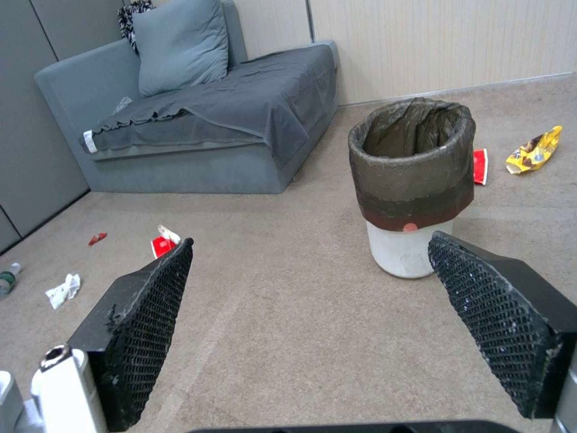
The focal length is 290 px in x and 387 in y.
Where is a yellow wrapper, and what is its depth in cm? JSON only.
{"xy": [534, 154], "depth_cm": 91.1}
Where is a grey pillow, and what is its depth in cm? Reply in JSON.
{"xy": [183, 41], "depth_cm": 164.4}
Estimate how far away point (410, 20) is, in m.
1.457
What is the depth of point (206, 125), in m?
1.212
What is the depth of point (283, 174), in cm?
122.8
